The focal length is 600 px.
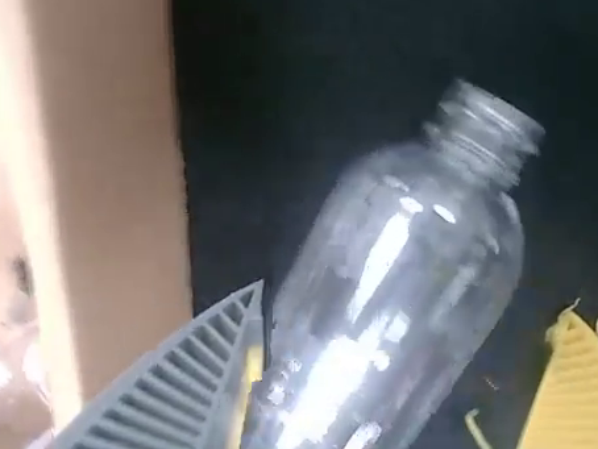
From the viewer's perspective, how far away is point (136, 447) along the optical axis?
0.291 feet

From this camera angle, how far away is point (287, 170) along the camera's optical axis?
16.7cm

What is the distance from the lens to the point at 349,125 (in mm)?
158

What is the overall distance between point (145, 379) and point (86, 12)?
74 mm

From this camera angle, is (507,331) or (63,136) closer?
(63,136)

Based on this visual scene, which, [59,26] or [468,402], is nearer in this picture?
[59,26]

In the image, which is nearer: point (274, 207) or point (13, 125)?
point (13, 125)

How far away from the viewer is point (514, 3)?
13.8 centimetres

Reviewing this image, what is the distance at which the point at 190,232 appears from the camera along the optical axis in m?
0.181

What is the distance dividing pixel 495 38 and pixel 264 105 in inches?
2.46

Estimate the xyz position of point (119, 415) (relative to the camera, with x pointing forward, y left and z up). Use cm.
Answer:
(9.2, 2.7, -2.9)

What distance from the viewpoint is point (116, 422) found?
91 millimetres

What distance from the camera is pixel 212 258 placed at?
181mm

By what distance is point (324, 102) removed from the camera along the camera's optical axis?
158 mm

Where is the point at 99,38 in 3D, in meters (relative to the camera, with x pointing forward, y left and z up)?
(0.128, 0.042, 0.039)

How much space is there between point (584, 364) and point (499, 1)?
84 millimetres

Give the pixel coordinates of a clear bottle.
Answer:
[387, 317]

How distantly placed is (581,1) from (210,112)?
0.099 metres

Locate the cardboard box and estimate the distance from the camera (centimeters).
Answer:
[84, 170], 12.4 centimeters
